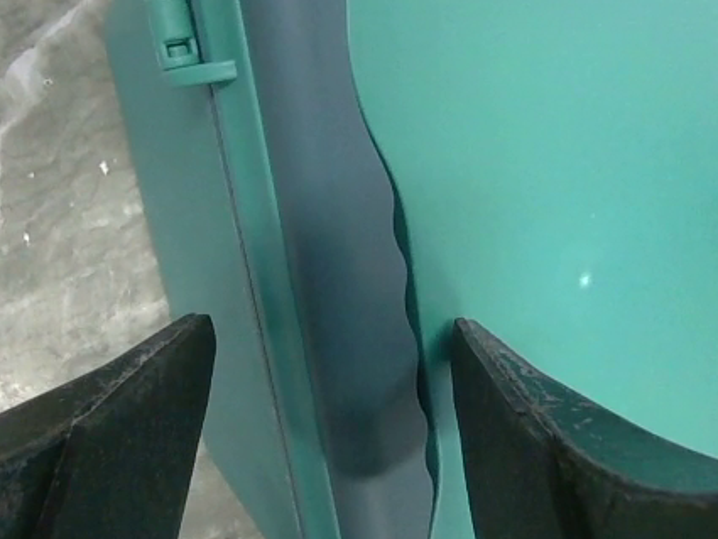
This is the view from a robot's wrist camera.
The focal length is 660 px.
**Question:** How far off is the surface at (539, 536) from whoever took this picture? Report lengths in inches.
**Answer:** 3.1 in

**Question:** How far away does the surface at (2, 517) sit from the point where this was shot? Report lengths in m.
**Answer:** 0.062 m

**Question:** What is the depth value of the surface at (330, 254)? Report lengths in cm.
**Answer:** 13.2 cm

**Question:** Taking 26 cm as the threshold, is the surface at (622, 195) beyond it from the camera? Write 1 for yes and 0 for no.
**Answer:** 0

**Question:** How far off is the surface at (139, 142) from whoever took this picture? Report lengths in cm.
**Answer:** 22.9 cm

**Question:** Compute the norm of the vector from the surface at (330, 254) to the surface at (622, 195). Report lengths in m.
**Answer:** 0.086 m

